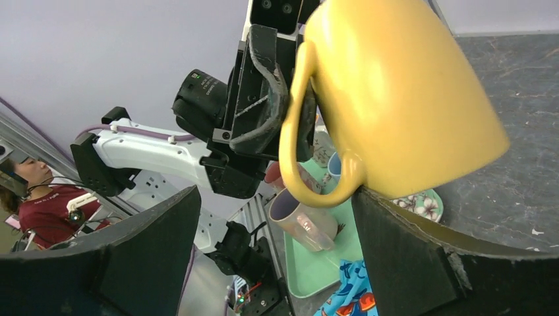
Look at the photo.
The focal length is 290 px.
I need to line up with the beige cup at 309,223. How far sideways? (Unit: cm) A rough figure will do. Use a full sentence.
Compared with the fingertips, the beige cup at 309,223 sits off to the side by 5 centimeters to the right.
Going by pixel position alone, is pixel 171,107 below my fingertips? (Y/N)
N.
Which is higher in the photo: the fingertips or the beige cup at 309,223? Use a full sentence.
The fingertips are higher in the photo.
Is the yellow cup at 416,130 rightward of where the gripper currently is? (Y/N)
Y.
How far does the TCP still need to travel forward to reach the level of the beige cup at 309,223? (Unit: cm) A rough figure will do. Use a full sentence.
To be level with the beige cup at 309,223, the gripper must still advance 14 centimeters.
